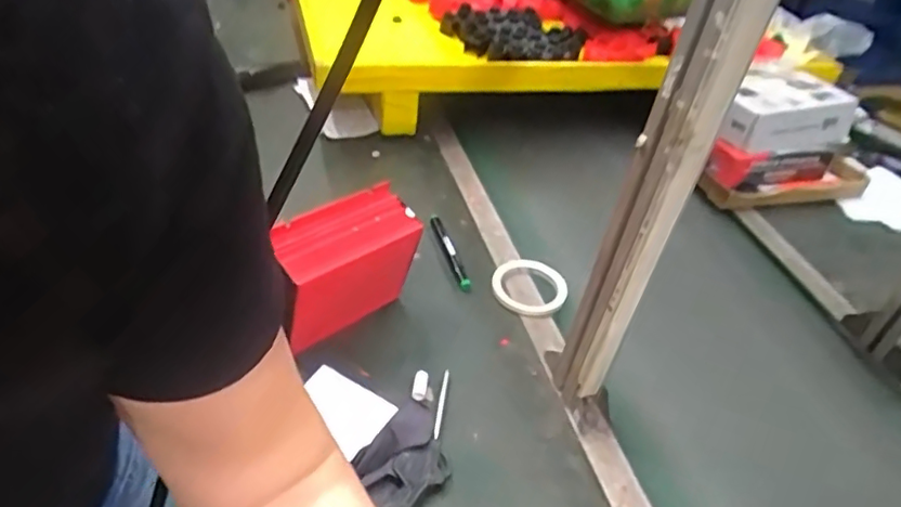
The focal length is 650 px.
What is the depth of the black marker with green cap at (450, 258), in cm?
91.8
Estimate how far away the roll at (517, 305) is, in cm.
88.0
